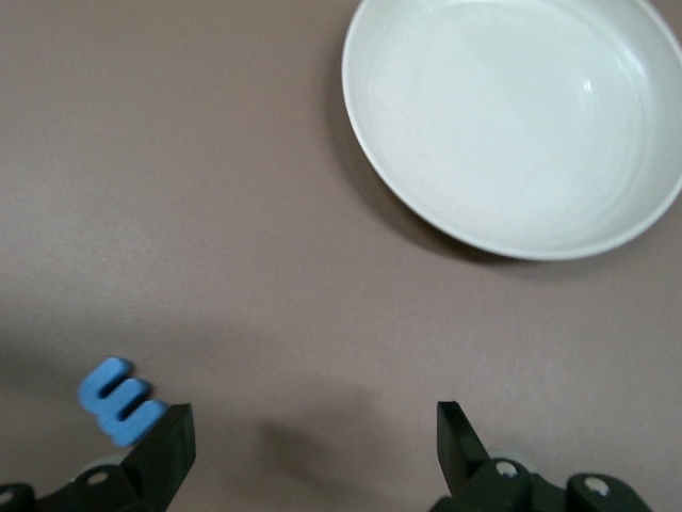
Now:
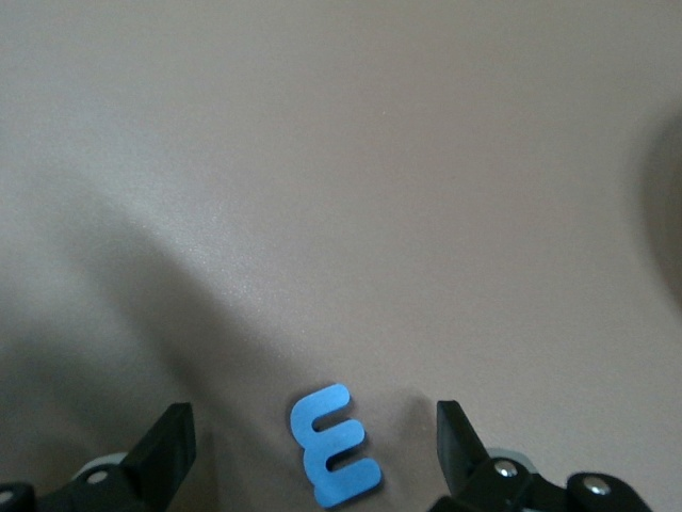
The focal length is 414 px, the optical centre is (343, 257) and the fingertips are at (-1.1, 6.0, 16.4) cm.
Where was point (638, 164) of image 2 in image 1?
[320, 86]
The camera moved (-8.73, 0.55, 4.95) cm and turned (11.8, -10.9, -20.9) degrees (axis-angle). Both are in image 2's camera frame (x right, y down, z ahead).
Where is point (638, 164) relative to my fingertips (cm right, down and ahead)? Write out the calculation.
Same point in image 1: (320, 86)
Lens distortion: small
With the camera's turn undone = (320, 86) rotated by (-11.8, 10.9, 20.9) degrees = (442, 192)
Parallax in x = 442 - 638 = -196 px
Pixels from centre = 442 - 343 = 99 px
Depth = (focal length · move right - pixels from centre · move ahead) / parallax = (414 · (-8.73) - 99 · 4.95) / (-196) = (-3614.22 - 490.05) / (-196) = -4104.27 / (-196) = 20.9 cm
Right of the camera ≈ 15.1 cm
Down from the camera ≈ -4.8 cm
From the fingertips = (right, down, depth) - fingertips = (15.1, -4.8, 20.9) - (-1.1, 6.0, 16.4) = (16.2, -10.8, 4.5) cm
Between the fingers? no
